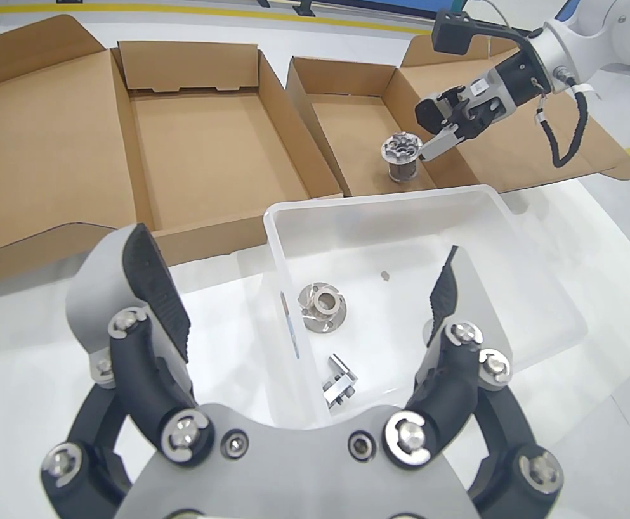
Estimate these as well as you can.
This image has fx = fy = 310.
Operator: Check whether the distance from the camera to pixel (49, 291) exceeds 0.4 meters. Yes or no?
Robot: No
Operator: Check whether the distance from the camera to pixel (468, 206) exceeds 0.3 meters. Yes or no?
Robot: Yes
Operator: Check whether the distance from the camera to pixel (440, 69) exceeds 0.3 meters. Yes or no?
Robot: Yes
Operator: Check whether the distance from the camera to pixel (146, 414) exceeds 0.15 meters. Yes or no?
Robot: No
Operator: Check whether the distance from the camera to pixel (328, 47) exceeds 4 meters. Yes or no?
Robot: No
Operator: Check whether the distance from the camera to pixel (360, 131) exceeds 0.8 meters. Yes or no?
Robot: No
